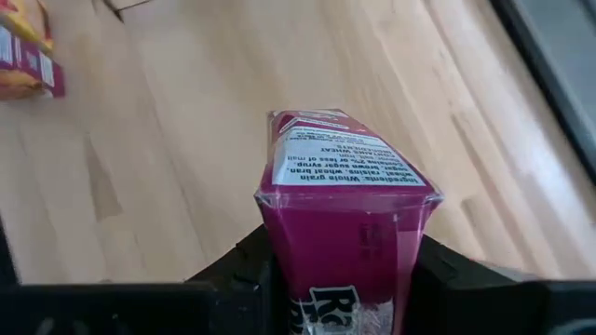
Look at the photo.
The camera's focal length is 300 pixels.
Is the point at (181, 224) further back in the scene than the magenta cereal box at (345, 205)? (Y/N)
Y.

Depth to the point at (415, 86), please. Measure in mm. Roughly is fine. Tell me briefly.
426 millimeters from the camera.

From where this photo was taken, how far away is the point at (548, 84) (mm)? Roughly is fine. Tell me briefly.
421 millimeters or so.

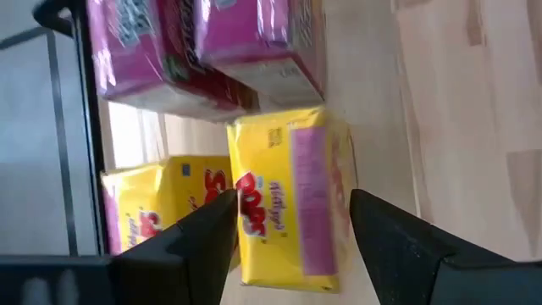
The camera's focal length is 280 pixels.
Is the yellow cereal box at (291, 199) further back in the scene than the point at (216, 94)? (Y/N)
N.

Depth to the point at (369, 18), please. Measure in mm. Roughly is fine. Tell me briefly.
209 millimeters from the camera.

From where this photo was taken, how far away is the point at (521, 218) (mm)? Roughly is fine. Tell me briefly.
302 millimeters or so.

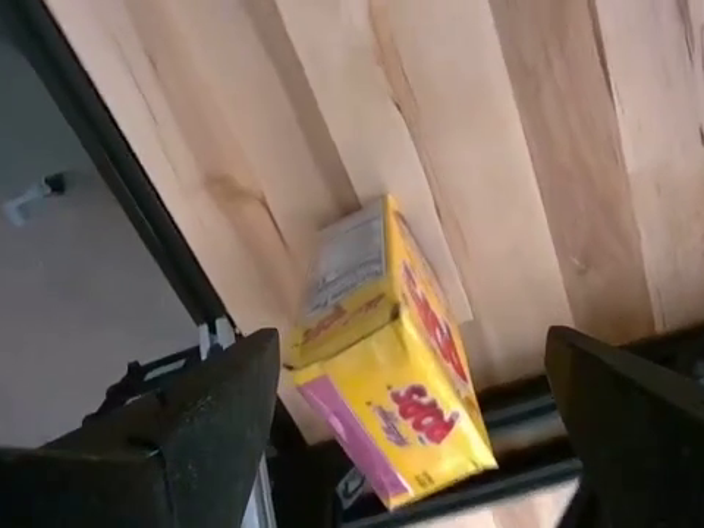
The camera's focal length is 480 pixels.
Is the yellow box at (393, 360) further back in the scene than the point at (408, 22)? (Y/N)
N.

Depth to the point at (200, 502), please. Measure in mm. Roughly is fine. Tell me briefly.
70 millimeters from the camera.

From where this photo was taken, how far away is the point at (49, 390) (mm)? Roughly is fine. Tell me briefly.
1331 millimeters or so.

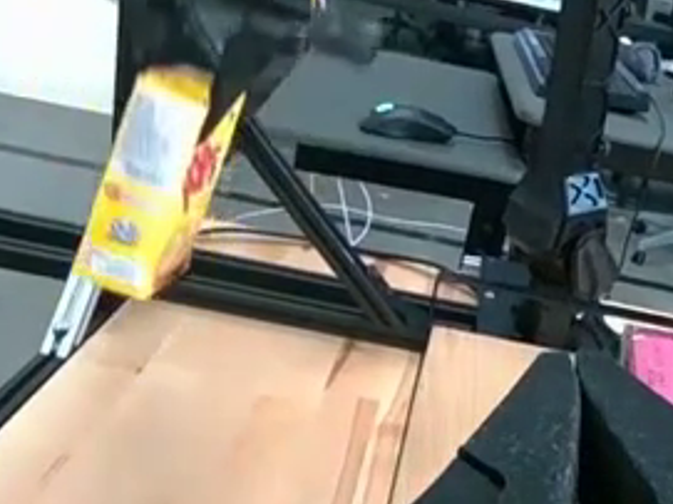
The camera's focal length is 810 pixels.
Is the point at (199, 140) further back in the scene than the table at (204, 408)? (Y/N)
N.

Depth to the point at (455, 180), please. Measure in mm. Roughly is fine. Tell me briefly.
1022 millimeters from the camera.

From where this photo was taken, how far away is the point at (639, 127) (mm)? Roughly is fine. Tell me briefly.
1053 millimeters or so.

